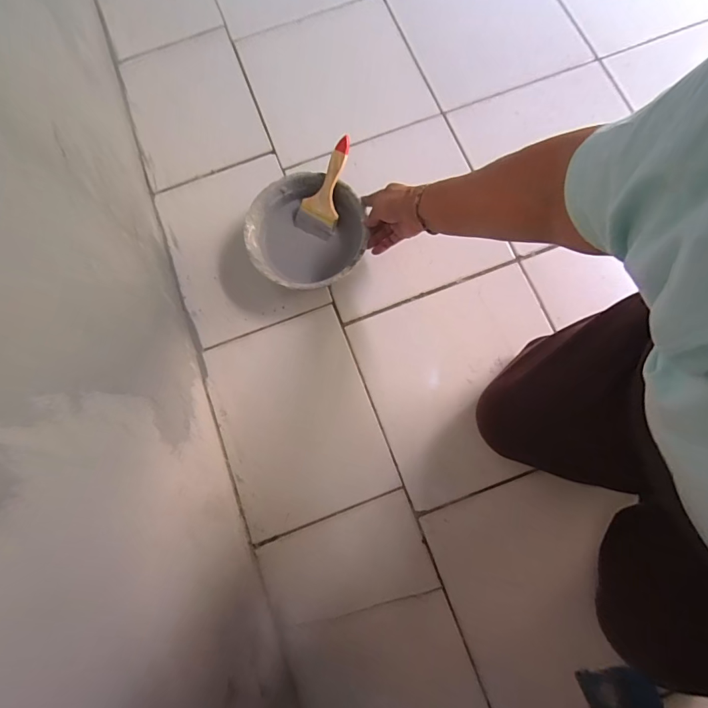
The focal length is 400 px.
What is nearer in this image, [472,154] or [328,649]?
[328,649]

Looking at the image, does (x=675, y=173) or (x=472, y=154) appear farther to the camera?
(x=472, y=154)

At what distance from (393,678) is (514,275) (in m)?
0.626

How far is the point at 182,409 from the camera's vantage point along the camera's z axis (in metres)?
0.550

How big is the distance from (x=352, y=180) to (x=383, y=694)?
815mm

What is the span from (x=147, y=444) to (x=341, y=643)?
39.2 cm

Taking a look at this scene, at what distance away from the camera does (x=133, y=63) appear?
76.6cm

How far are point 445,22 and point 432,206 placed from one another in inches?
22.73

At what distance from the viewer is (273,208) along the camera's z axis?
0.667 m

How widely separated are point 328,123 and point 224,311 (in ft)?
1.410

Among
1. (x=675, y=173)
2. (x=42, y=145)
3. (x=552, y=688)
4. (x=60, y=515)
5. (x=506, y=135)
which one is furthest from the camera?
(x=506, y=135)

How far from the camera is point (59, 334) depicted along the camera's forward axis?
0.361m

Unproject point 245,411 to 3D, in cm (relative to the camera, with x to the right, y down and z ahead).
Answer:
(-17.5, 9.3, 65.4)

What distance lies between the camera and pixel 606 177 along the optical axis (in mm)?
271

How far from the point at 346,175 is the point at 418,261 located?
222 mm

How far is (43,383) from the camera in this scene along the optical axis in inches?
12.63

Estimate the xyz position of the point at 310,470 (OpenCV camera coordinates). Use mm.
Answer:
(-70, 186, 646)

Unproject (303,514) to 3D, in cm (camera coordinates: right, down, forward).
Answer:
(-7.6, 24.2, 60.7)

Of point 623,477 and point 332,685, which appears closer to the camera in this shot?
point 623,477

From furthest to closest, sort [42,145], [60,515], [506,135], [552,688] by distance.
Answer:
[506,135]
[552,688]
[42,145]
[60,515]

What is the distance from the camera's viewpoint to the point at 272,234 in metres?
0.672

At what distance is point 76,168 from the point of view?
50.0 cm

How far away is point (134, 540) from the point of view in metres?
0.358
